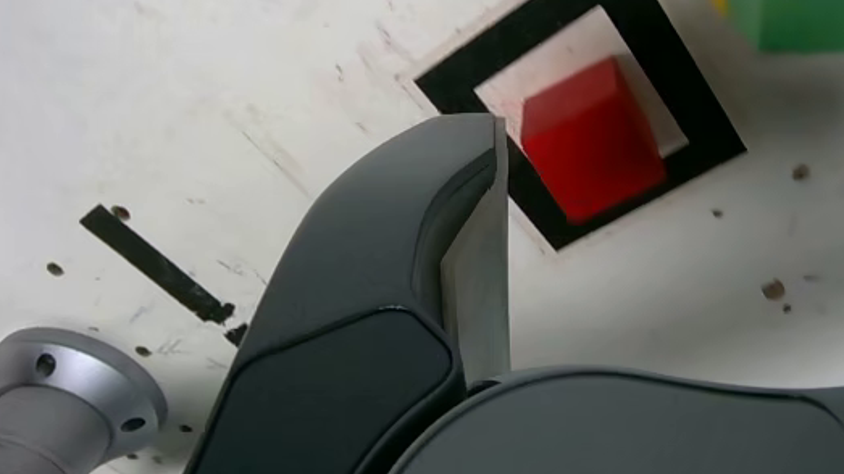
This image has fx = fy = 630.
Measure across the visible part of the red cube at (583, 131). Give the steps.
Physical size ≈ 5.3 cm
Edges: (558, 82), (621, 202)
Size in the image = √((621 − 558)² + (202 − 82)²) = 136 px
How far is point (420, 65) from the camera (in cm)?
25.4
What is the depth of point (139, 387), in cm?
37.2
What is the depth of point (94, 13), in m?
0.256
